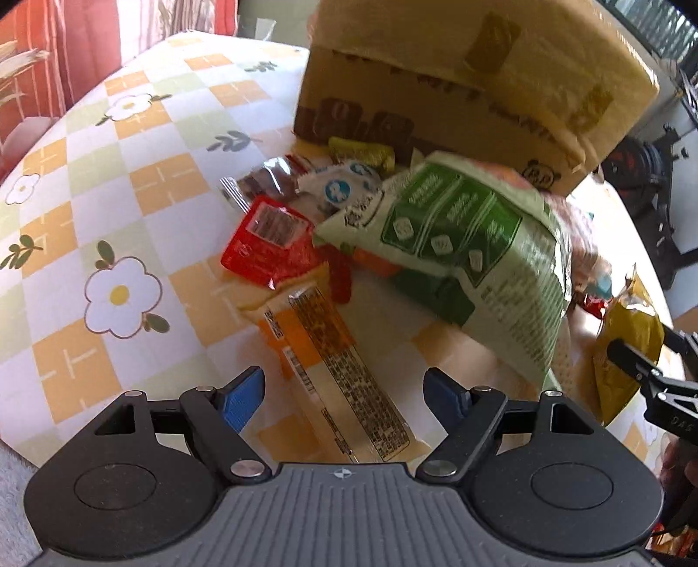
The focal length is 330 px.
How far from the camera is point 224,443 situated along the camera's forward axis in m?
0.07

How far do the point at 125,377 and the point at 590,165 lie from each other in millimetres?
414

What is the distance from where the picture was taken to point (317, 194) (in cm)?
20.3

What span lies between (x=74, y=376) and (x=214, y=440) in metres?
0.14

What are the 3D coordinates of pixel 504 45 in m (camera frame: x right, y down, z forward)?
(0.113, -0.177, 0.158)

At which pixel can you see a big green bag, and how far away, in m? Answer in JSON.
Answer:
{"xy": [457, 253], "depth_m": 0.154}

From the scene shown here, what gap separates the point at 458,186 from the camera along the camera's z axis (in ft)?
0.53

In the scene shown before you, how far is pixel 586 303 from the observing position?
26.4cm

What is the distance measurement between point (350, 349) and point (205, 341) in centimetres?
8.2

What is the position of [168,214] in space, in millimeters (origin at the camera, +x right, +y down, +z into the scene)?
(-123, -57, 199)

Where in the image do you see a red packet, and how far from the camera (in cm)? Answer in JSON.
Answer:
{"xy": [270, 244], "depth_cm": 19.8}

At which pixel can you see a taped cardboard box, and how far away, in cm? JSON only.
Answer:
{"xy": [457, 74], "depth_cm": 18.9}

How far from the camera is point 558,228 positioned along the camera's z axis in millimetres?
161

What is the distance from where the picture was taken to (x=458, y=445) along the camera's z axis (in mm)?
67

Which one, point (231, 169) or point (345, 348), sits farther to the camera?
point (231, 169)

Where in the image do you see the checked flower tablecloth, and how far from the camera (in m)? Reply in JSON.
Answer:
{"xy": [108, 210], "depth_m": 0.188}

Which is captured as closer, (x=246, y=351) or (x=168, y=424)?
(x=168, y=424)

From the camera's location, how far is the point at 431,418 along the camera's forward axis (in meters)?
0.18

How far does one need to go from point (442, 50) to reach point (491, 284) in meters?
0.17

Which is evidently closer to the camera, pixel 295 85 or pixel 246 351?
pixel 246 351

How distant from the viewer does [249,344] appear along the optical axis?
0.18m
